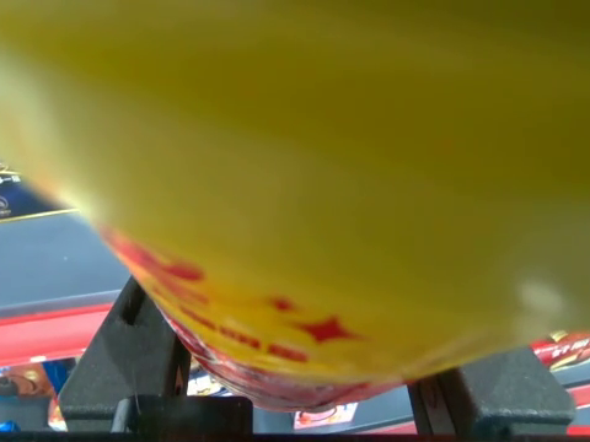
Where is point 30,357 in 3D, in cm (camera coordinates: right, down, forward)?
(-20.7, 10.8, 29.5)

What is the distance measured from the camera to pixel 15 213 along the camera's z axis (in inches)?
13.93

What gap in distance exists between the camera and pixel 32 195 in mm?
348

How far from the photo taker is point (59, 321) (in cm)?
29.5

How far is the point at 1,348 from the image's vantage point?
28.8 cm

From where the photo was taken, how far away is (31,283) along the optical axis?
1.009ft

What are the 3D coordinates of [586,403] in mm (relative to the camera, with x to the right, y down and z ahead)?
(514, 324, 756)

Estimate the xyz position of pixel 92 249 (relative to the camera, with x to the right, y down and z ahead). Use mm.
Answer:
(-178, 25, 341)

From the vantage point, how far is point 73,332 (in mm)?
297

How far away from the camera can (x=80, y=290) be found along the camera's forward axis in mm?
307

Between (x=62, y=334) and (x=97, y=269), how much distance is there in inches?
2.27

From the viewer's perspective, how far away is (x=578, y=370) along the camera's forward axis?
2.453 ft

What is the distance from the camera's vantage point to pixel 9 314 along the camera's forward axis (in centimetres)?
28.9
